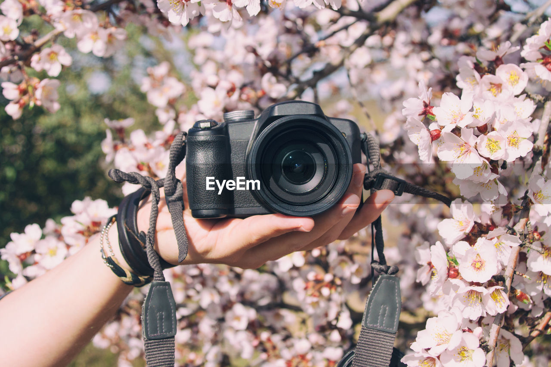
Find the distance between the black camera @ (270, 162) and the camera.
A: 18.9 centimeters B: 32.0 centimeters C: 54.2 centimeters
B
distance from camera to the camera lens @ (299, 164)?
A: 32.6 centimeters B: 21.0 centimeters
A
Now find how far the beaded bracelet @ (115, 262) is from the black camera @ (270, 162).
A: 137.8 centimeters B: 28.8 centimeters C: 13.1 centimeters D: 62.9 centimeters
C
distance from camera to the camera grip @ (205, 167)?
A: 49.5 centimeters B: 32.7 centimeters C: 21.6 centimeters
B
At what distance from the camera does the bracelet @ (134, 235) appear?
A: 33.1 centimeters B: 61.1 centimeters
A
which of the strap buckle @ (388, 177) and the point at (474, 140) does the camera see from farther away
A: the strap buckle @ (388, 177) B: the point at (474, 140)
A
